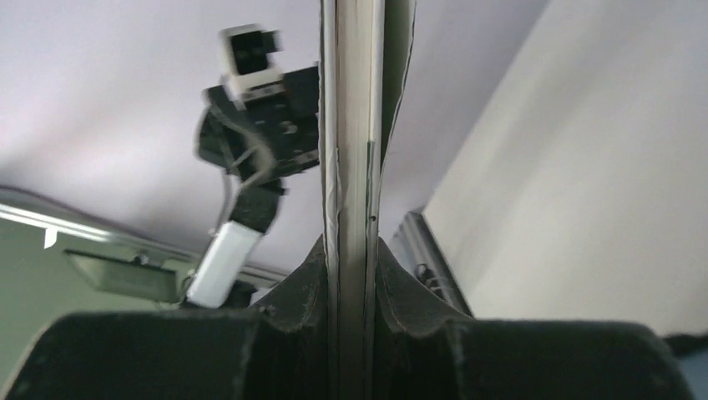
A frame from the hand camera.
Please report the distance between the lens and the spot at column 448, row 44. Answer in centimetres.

I'd say 72.6 centimetres.

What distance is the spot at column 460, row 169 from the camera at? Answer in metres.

Maybe 0.749 metres.

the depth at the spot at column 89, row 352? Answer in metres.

0.031 metres or so.

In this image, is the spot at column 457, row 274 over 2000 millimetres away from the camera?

No.

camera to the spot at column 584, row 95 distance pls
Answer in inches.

19.8 inches from the camera.

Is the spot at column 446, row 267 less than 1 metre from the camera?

Yes.

